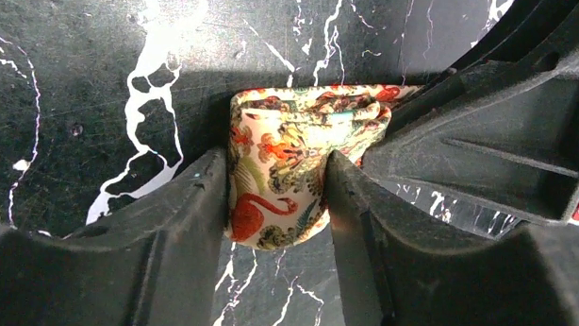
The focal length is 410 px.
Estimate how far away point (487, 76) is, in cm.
16.1
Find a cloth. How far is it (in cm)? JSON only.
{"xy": [293, 124], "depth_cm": 12.5}
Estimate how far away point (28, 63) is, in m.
0.101
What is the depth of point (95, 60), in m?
0.111
